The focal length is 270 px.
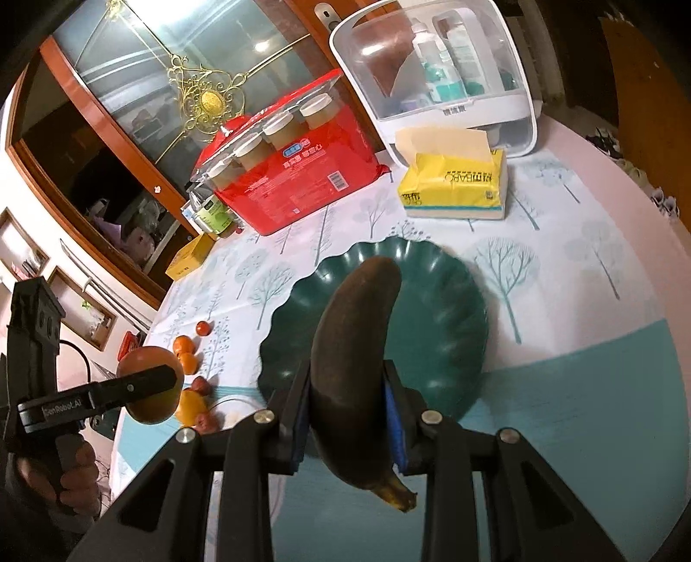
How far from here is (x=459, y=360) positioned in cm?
19.1

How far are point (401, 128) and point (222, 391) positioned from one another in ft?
1.50

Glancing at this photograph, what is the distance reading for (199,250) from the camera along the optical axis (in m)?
0.68

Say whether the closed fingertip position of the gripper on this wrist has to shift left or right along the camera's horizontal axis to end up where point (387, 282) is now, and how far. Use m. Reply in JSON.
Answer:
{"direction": "right", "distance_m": 0.022}

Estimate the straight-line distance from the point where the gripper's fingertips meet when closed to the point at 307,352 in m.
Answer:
0.17

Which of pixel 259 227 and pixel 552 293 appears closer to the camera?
pixel 552 293

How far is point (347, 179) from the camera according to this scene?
0.44 metres

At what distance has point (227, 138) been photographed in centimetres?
37.3

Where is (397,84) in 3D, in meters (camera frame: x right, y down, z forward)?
(0.086, -0.355, 0.328)

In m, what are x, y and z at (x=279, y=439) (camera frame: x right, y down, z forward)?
(-0.021, 0.045, 0.073)

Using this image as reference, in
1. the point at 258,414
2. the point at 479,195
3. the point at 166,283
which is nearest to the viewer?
the point at 258,414

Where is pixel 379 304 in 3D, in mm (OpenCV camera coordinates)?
(16, 3, 130)

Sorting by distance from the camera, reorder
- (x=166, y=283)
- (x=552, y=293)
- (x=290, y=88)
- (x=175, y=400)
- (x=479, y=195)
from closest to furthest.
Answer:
(x=175, y=400), (x=552, y=293), (x=479, y=195), (x=290, y=88), (x=166, y=283)

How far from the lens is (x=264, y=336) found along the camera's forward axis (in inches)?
14.04

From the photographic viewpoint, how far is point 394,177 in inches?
17.02

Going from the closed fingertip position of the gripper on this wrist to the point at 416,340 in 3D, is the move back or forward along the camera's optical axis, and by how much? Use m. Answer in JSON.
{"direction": "forward", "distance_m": 0.104}

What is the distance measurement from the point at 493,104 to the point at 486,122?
0.103 ft

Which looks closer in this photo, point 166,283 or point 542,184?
point 542,184

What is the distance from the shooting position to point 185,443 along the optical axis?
0.197 feet

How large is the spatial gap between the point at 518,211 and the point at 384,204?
0.21 m

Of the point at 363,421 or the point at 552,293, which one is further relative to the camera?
the point at 552,293

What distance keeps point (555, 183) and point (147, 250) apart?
1.88 metres

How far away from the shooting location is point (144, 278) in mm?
1184

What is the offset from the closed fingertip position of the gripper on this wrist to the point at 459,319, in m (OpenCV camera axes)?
(0.096, -0.018, 0.083)

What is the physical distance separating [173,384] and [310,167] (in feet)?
1.28

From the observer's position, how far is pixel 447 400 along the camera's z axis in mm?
176

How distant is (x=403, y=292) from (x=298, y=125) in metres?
0.32
